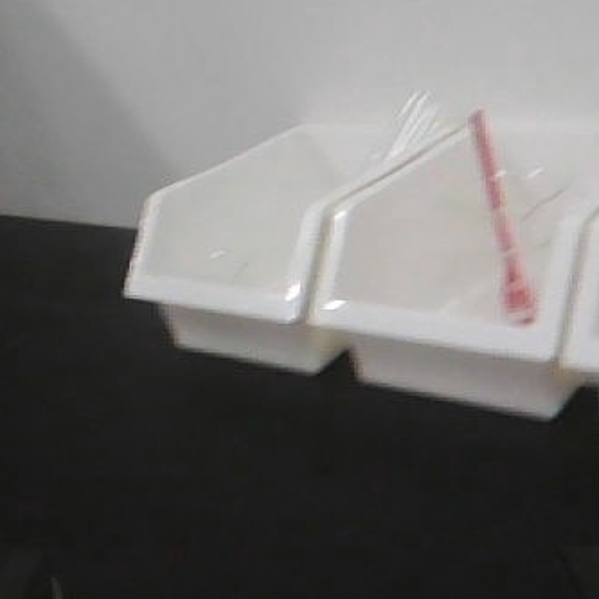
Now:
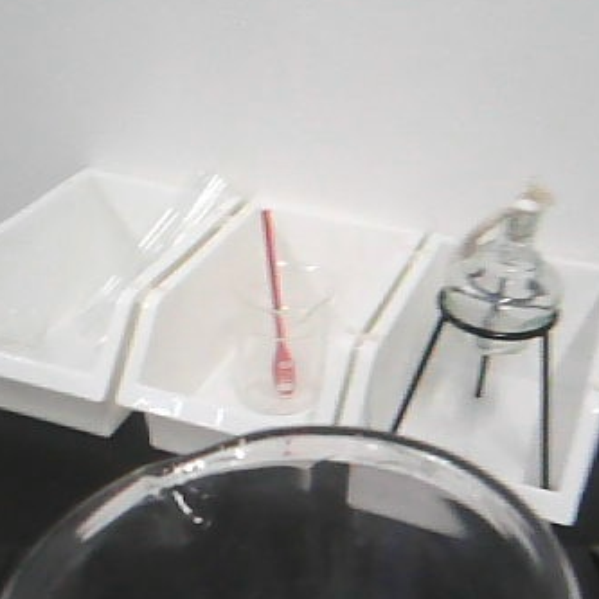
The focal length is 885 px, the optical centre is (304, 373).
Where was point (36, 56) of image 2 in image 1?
[247, 8]
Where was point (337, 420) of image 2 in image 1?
[568, 314]
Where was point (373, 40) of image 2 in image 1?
out of view
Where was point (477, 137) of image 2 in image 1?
out of view
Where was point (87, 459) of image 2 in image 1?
[286, 397]
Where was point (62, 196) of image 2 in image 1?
[272, 145]
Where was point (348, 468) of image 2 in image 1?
moved
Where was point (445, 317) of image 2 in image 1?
out of view
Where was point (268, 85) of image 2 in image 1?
out of view
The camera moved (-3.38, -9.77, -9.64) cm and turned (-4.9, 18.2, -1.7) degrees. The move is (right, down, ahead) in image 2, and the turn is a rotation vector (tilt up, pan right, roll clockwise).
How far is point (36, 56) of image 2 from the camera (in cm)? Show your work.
In image 1: (247, 8)
Lens distortion: small
Corrected for the turn = (247, 8) rotated by (4.9, -18.2, 1.7) degrees = (-47, -123)
Parallax in y = -123 − 56 = -179 px
Pixels from centre = -123 − 373 = -496 px
Depth = (focal length × move down − pixels from centre × move ahead) / parallax = (885 × (-9.77) − (-496) × (-9.64)) / (-179) = (-8646.45 − 4781.44) / (-179) = -13427.89 / (-179) = 75.0 cm
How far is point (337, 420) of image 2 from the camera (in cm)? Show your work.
In image 1: (568, 314)
Lens distortion: small
Corrected for the turn = (568, 314) rotated by (4.9, -18.2, 1.7) degrees = (283, 244)
Parallax in y = 244 − 420 = -176 px
Pixels from centre = 244 − 373 = -129 px
Depth = (focal length × move down − pixels from centre × move ahead) / parallax = (885 × (-9.77) − (-129) × (-9.64)) / (-176) = (-8646.45 − 1243.56) / (-176) = -9890.01 / (-176) = 56.2 cm
